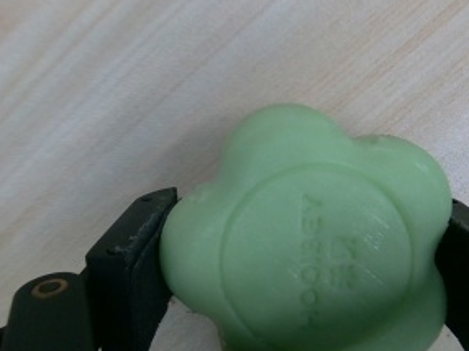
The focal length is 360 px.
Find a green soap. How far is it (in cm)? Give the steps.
Position in the image: (299, 241)
Endpoints: (161, 239), (433, 253)
Size in the image = √((433 − 161)² + (253 − 239)²) = 272 px
True size ≈ 5.7 cm
Distance from the camera = focal length × true size ÷ size in the image = 360 × 5.7 ÷ 272 = 7.5 cm
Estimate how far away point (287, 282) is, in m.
0.071
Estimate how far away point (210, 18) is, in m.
0.109
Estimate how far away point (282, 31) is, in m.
0.110
